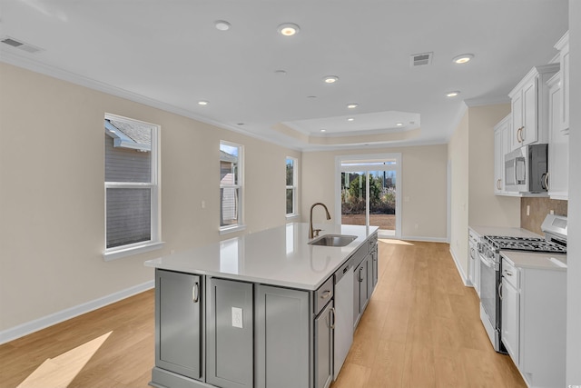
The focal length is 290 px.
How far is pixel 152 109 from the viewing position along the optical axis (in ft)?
13.6

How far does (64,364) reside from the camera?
2318 millimetres

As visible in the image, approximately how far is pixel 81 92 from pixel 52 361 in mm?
2681

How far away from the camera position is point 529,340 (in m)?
2.00

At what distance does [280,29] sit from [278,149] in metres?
5.49

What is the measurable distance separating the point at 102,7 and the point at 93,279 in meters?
2.84

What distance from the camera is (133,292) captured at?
12.6 ft

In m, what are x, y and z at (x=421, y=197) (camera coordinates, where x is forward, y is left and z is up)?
(7.80, -3.51, -0.10)

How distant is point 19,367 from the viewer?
2283 mm

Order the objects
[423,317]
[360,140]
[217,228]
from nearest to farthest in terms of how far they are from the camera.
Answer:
[423,317]
[217,228]
[360,140]

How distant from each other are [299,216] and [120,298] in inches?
233

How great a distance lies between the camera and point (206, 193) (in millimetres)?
5168

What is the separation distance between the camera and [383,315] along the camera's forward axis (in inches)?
128

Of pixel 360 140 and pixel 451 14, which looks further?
pixel 360 140

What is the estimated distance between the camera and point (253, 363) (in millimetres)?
1790

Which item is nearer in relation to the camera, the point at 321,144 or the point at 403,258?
the point at 403,258

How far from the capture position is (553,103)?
227 centimetres

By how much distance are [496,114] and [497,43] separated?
186 centimetres

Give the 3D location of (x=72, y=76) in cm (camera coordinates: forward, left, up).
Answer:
(313, 235, 126)

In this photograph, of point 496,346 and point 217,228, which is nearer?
point 496,346

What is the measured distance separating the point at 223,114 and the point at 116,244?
2.56m

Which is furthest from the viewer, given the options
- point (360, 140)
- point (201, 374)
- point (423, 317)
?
point (360, 140)

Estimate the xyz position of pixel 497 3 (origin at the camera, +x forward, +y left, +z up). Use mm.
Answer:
(1938, -1374, 1268)
